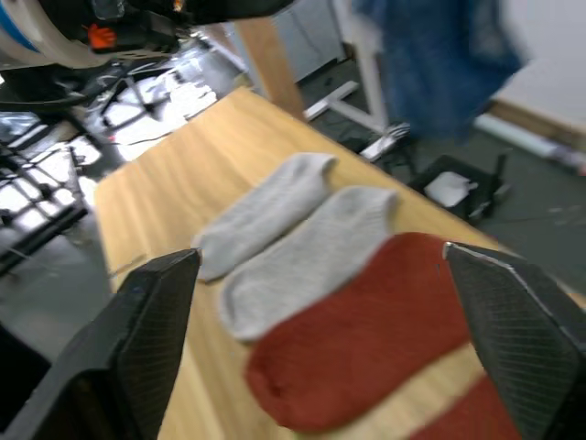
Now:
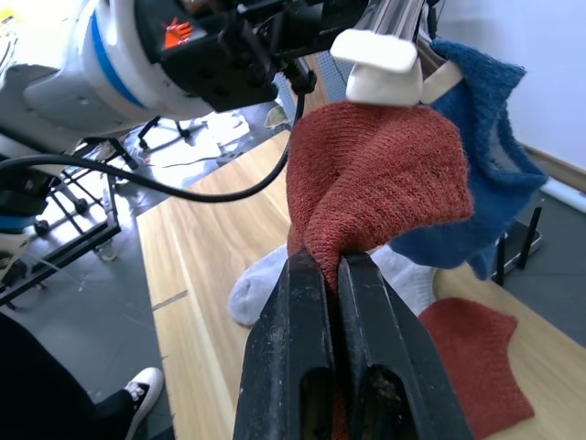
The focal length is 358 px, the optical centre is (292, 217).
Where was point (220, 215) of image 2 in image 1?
[176, 177]
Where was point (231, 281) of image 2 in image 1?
[189, 240]
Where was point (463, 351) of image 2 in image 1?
[419, 283]
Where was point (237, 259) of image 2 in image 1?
[195, 218]
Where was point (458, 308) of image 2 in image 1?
[413, 242]
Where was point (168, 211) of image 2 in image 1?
[122, 178]
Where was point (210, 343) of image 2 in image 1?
hidden
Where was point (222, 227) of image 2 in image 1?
[179, 189]
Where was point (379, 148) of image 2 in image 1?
moved
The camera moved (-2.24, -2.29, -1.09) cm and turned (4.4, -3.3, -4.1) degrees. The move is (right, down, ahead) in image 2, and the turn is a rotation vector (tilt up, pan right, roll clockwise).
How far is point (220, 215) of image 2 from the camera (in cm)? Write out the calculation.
Match in image 1: (176, 177)
Lens distortion: small
With the camera's turn undone = (176, 177) rotated by (-4.4, 3.3, 4.1) degrees = (201, 198)
Parallax in x = 201 − 220 = -19 px
Pixels from centre = 201 − 292 = -91 px
Depth = (focal length × move right − pixels from centre × move ahead) ÷ parallax = (358 × (-2.24) − (-91) × (-1.09)) ÷ (-19) = (-801.92 − 99.19) ÷ (-19) = -901.11 ÷ (-19) = 47.4 cm
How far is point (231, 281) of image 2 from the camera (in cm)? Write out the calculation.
Match in image 1: (189, 240)
Lens distortion: small
With the camera's turn undone = (189, 240) rotated by (-4.4, 3.3, 4.1) degrees = (208, 261)
Parallax in x = 208 − 231 = -23 px
Pixels from centre = 208 − 292 = -84 px
Depth = (focal length × move right − pixels from centre × move ahead) ÷ parallax = (358 × (-2.24) − (-84) × (-1.09)) ÷ (-23) = (-801.92 − 91.56) ÷ (-23) = -893.48 ÷ (-23) = 38.8 cm
